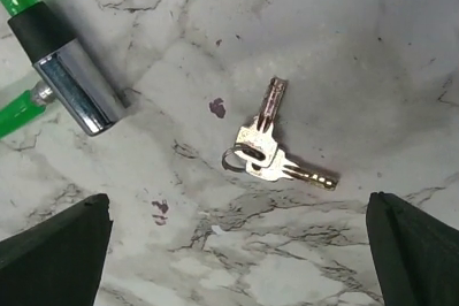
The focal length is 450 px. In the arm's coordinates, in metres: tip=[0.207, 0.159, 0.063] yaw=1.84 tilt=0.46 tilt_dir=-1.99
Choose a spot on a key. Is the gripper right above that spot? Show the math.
Key: at (257, 143)
Going straight down, the gripper lands at: (289, 129)
Offset right in the image ≈ -0.014 m
Offset up in the image ≈ -0.008 m
Image right, in the arm's axes = (cos(yaw), sin(yaw)) = (cos(1.84), sin(1.84)) = (-0.266, 0.964)
Image up, in the arm's axes = (-sin(yaw), cos(yaw)) = (-0.964, -0.266)
Move = offset right · image right + offset up · image up = -0.014 · (-0.266, 0.964) + (-0.008) · (-0.964, -0.266) = (0.011, -0.011) m
Goal = tip + move = (0.207, 0.159) + (0.011, -0.011) = (0.218, 0.148) m
Length of the move = √(0.011² + (-0.011)²) = 0.016 m
Lined up (within 0.02 m)? 0.016 < 0.02, so yes
